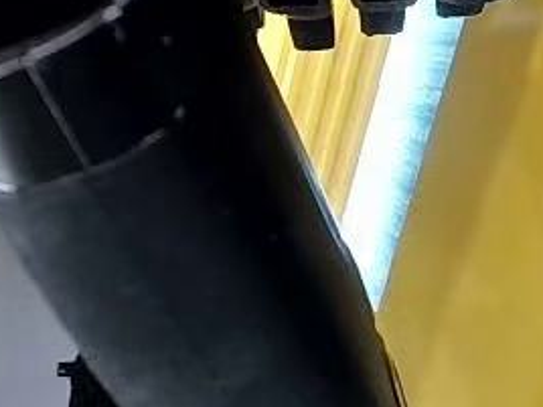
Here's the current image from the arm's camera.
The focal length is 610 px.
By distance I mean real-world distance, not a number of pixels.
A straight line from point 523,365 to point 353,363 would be 607 mm long.
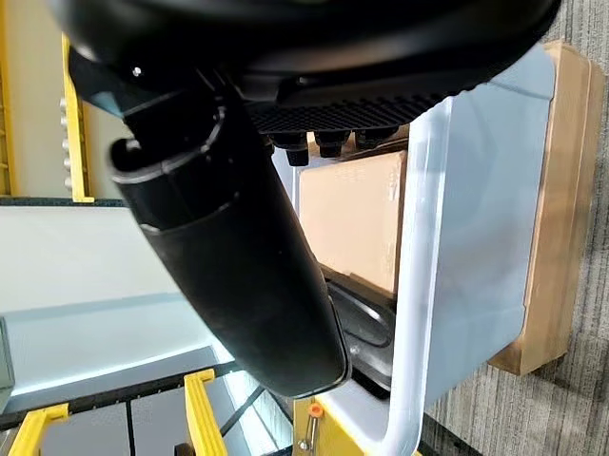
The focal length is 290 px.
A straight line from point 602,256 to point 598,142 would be 181 mm long.
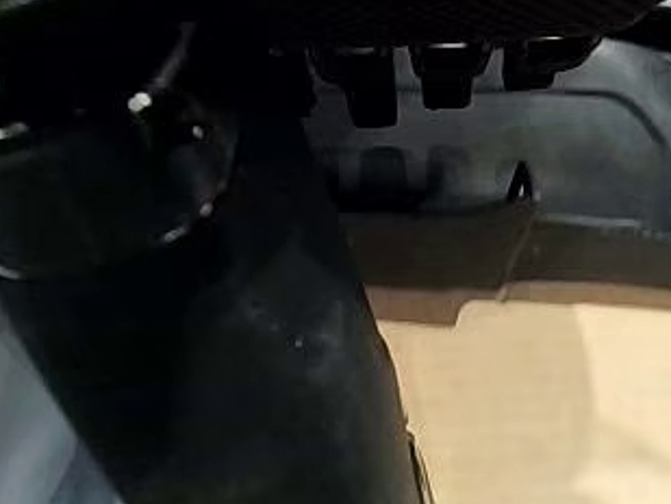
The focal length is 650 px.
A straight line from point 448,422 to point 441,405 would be 5 mm long.
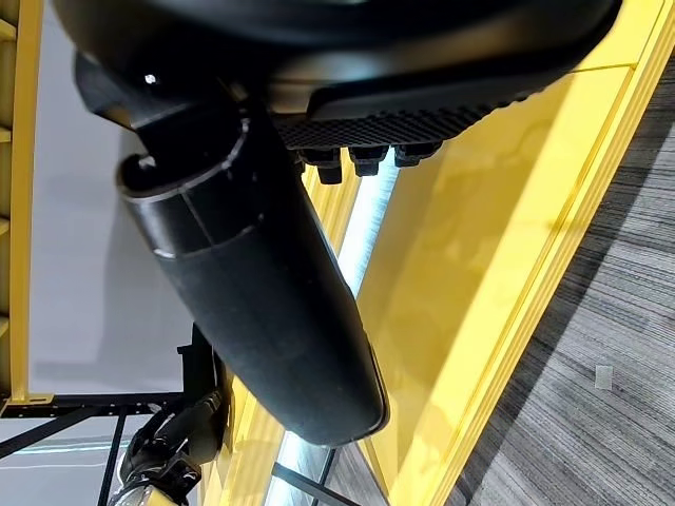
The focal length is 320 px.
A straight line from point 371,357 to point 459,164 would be 653 mm long.
